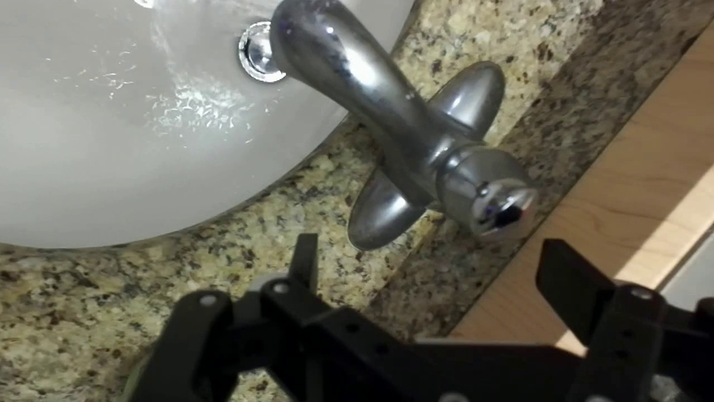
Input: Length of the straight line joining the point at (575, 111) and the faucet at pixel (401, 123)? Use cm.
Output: about 14.7 centimetres
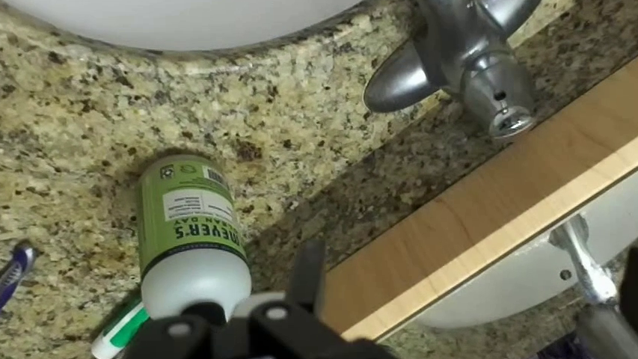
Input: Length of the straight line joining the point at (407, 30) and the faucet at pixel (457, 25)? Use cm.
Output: about 7.7 centimetres
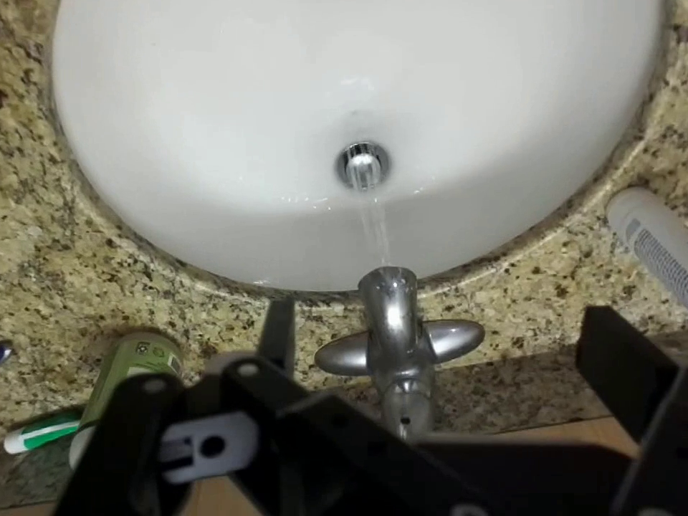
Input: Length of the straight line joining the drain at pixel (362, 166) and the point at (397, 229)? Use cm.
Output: about 6.8 centimetres
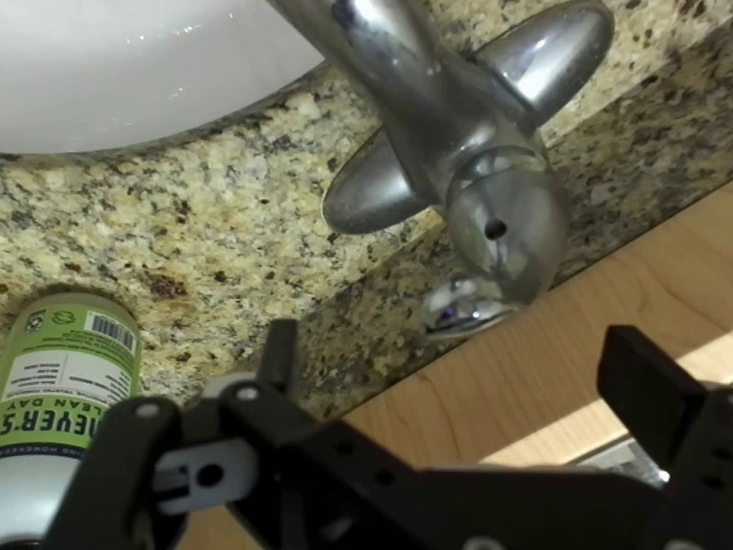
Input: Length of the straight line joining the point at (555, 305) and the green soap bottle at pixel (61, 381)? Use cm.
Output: about 22.6 centimetres
